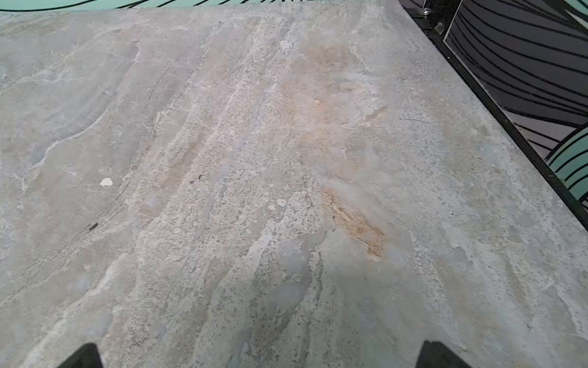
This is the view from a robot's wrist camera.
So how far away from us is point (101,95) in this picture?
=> 26.6 cm
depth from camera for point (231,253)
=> 19.2 cm
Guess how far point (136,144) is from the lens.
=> 23.6 cm
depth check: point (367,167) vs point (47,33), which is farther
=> point (47,33)
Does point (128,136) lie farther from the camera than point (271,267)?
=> yes
